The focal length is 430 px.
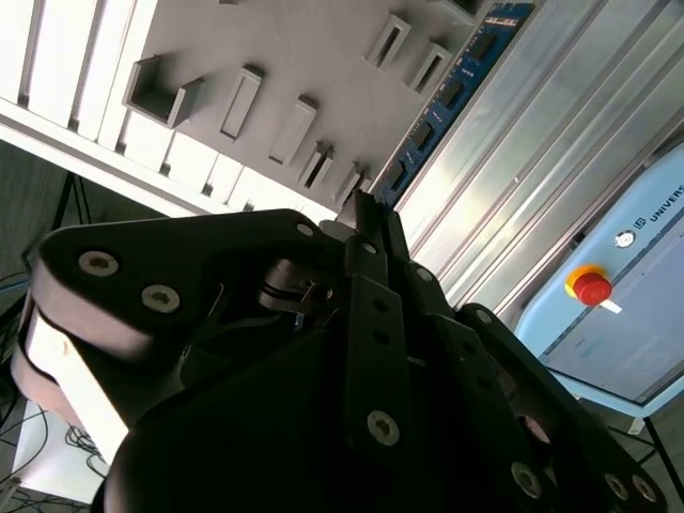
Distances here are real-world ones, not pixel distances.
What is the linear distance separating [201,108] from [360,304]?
297 mm

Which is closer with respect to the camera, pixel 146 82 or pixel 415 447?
pixel 415 447

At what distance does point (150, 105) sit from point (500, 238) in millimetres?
323

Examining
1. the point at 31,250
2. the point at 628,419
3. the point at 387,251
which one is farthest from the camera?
the point at 628,419

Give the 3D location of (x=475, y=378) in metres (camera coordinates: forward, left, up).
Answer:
(0.088, -0.028, -0.026)

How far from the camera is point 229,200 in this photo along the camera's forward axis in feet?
1.268

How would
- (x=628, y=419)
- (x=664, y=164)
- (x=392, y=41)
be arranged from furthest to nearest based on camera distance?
(x=628, y=419), (x=664, y=164), (x=392, y=41)

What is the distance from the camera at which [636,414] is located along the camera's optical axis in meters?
0.488

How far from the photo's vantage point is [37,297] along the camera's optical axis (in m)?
0.072

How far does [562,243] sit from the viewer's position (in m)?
0.405

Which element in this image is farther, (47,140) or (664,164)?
(47,140)

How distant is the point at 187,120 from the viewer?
34.2 cm

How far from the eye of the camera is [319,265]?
11.6 centimetres

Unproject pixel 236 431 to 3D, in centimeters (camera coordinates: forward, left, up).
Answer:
(6.2, 1.5, -2.6)

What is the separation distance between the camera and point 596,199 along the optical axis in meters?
0.384

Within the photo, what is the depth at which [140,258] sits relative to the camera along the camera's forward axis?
0.080 metres

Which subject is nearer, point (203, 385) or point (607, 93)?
point (203, 385)

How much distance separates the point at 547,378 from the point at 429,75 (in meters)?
0.258

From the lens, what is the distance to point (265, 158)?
0.357m

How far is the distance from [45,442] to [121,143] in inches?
70.72

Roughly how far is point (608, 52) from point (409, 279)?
1.035 ft

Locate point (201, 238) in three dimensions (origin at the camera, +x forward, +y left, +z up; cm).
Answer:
(9.3, 3.1, 0.3)
